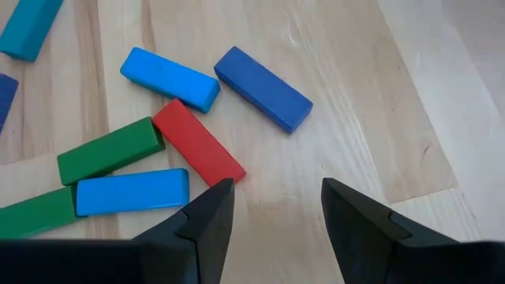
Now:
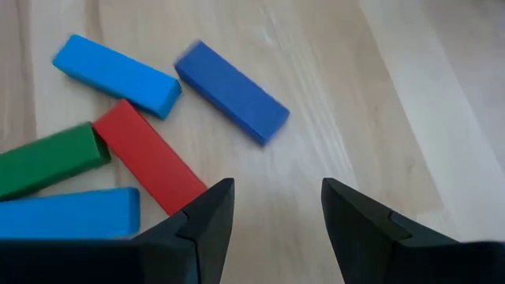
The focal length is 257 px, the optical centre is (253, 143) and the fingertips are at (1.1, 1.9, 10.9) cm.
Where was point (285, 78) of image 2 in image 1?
[309, 74]
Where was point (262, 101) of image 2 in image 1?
[288, 95]
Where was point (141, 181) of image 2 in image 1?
[190, 163]
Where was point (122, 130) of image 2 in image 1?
[175, 123]
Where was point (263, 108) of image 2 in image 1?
[289, 101]
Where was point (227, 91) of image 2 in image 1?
[259, 87]
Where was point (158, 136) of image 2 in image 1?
[203, 127]
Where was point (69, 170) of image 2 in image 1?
[135, 155]
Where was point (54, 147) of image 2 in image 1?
[123, 138]
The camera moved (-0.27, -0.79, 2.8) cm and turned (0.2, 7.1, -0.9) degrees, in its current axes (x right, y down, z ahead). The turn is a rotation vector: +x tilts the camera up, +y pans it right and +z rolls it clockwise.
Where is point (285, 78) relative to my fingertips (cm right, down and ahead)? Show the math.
Match in image 1: (309, 74)
Lens distortion: small
Without the rotation = (309, 74) rotated by (-0.2, -7.1, 0.9) degrees = (277, 77)
Parallax in x = 277 - 285 = -8 px, too small to triangulate
Estimated depth ≈ 17.3 cm
Right of the camera = (x - centre x) × depth / focal length = (285 - 253) × 17.3 / 257 = 2.2 cm
Down from the camera = (y - centre y) × depth / focal length = (78 - 143) × 17.3 / 257 = -4.4 cm
Offset = (right, down, depth) - fingertips = (2.2, -4.4, 17.3) - (1.1, 1.9, 10.9) = (1.1, -6.3, 6.4) cm
Would closing now pinch that exact spot? no
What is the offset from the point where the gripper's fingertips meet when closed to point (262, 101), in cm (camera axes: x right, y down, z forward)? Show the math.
Match in image 1: (288, 95)
Lens distortion: small
Without the rotation = (288, 95) rotated by (-0.2, -7.1, 0.9) degrees = (257, 97)
Parallax in x = 257 - 262 = -5 px, too small to triangulate
Estimated depth ≈ 15.3 cm
Right of the camera = (x - centre x) × depth / focal length = (262 - 253) × 15.3 / 257 = 0.5 cm
Down from the camera = (y - centre y) × depth / focal length = (101 - 143) × 15.3 / 257 = -2.5 cm
Offset = (right, down, depth) - fingertips = (0.5, -2.5, 15.3) - (1.1, 1.9, 10.9) = (-0.6, -4.4, 4.4) cm
Would closing now pinch that exact spot? no
